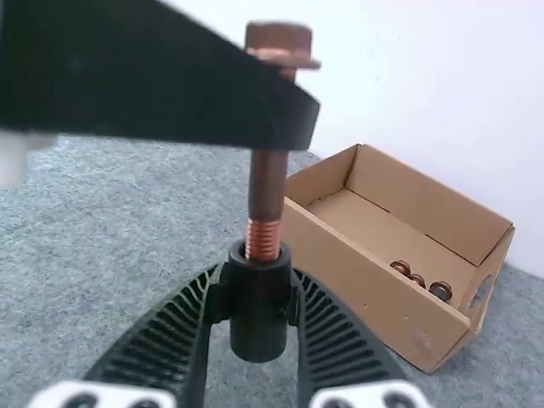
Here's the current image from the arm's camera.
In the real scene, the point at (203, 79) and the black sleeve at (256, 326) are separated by 8.3 cm, point to point.
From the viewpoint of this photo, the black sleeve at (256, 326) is 12.3 cm away.
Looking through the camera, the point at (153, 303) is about 29.5 cm away.
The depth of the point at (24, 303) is 27.1 cm.
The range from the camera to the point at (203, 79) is 6.8 cm.
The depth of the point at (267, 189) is 11.1 cm.
